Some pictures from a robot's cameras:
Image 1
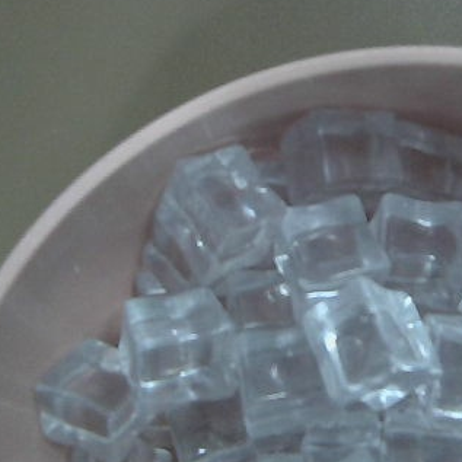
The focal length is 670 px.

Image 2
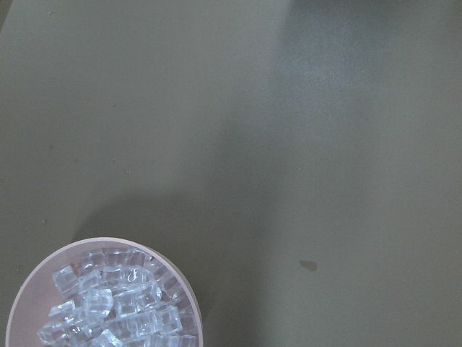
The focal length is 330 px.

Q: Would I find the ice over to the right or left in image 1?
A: right
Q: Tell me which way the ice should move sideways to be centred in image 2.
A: right
